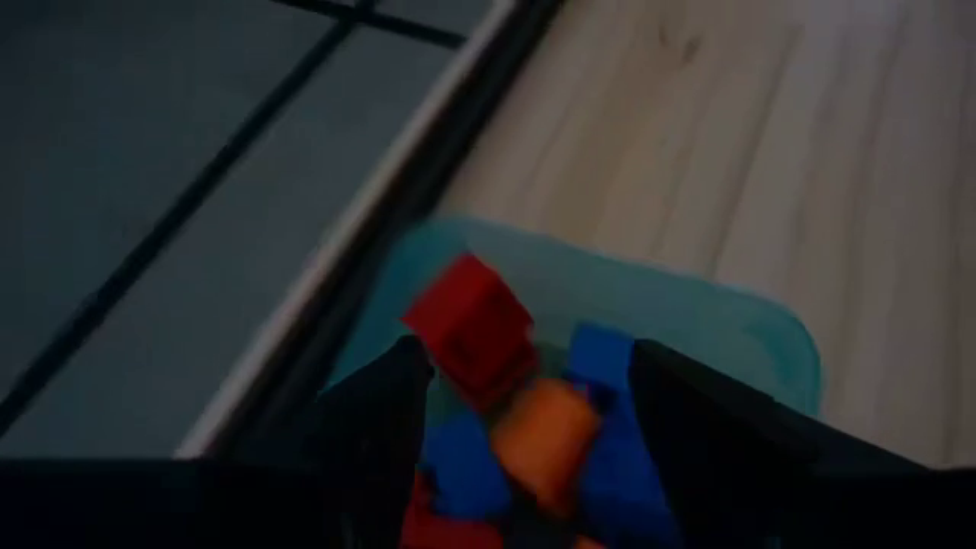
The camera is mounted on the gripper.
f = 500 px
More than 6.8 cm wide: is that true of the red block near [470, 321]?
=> no
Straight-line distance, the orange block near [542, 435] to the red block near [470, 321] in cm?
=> around 4.3 cm
